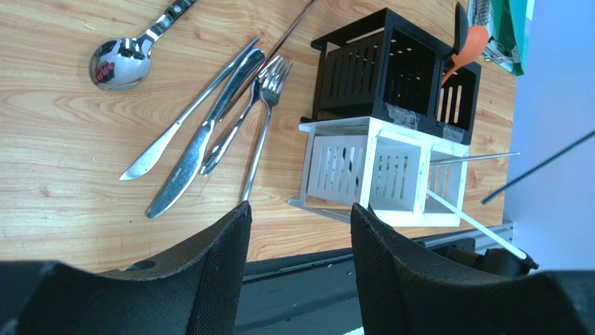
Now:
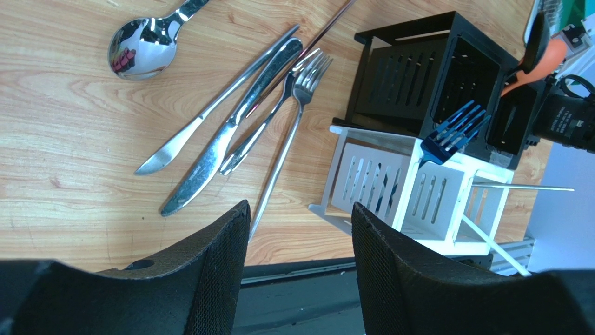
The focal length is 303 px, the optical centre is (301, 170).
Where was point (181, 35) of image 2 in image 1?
[154, 52]
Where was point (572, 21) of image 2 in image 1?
[504, 20]
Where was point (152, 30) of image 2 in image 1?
[127, 47]
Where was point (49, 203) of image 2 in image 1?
[40, 211]
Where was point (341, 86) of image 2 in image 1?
[305, 89]
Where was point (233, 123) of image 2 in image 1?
[208, 127]
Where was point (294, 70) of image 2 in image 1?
[259, 77]
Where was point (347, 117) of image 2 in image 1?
[314, 116]
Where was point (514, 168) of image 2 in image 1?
[468, 143]
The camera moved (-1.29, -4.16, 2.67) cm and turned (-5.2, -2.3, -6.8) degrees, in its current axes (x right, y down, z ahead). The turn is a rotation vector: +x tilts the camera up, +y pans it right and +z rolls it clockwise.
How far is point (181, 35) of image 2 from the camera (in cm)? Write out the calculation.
In image 1: (154, 52)
Lens distortion: small
Without the rotation = (154, 52) rotated by (5.2, 2.3, 6.8) degrees = (180, 5)
Disparity in y = 5 − 35 = -30 px
Pixels from centre = 5 − 170 = -165 px
Depth = (focal length × move down − pixels from centre × move ahead) / disparity = (303 × (-4.16) − (-165) × 2.67) / (-30) = (-1260.48 − (-440.55)) / (-30) = -819.93 / (-30) = 27.3 cm
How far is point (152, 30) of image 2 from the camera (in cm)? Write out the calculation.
In image 1: (127, 47)
Lens distortion: small
Without the rotation = (127, 47) rotated by (5.2, 2.3, 6.8) degrees = (153, -3)
Disparity in y = -3 − 30 = -33 px
Pixels from centre = -3 − 170 = -173 px
Depth = (focal length × move down − pixels from centre × move ahead) / disparity = (303 × (-4.16) − (-173) × 2.67) / (-33) = (-1260.48 − (-461.91)) / (-33) = -798.57 / (-33) = 24.2 cm
